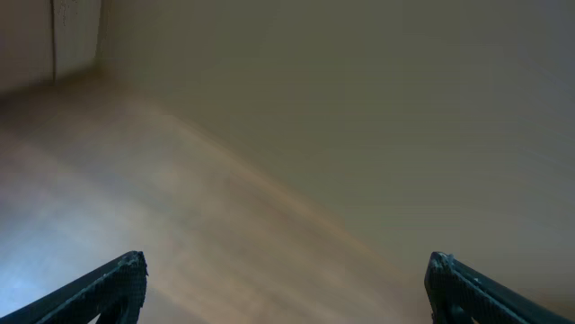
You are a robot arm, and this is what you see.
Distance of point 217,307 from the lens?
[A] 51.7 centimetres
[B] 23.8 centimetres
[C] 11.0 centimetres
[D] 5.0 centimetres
[A] 51.7 centimetres
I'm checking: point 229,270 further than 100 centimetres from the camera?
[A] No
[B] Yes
[A] No
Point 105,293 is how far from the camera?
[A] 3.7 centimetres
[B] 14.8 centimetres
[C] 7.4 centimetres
[C] 7.4 centimetres
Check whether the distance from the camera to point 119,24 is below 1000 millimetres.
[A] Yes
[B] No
[A] Yes
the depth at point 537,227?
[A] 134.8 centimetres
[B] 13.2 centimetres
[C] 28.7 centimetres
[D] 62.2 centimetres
[D] 62.2 centimetres
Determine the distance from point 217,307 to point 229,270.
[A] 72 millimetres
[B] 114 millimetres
[A] 72 millimetres
